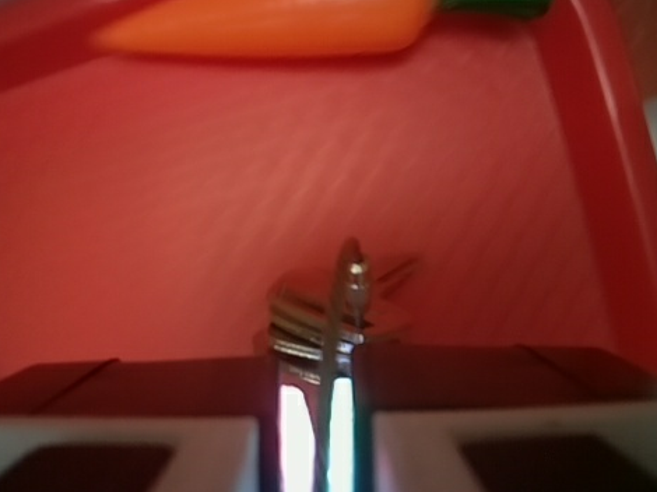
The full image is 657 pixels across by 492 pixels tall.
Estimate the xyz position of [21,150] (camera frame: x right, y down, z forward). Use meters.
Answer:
(-0.095, -0.029, 0.133)

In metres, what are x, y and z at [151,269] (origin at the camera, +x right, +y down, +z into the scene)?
(-0.054, 0.007, 0.139)

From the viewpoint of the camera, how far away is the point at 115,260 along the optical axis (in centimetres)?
13.8

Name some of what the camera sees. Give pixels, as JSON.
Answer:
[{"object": "keys", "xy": [343, 308]}]

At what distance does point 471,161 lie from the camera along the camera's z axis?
0.458ft

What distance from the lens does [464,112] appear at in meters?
0.138

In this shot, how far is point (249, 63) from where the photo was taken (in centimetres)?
13.3

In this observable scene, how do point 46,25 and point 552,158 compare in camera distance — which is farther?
point 552,158

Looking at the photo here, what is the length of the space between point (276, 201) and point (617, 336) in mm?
113

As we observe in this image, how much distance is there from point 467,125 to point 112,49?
0.351 ft

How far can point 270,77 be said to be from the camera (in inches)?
5.27

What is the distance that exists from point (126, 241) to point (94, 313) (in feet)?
0.084

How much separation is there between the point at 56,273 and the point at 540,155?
15.3 cm

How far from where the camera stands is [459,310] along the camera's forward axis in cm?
14.4

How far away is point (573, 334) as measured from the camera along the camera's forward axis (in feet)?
0.480

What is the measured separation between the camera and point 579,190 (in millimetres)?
140

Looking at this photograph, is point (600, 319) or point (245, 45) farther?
point (600, 319)
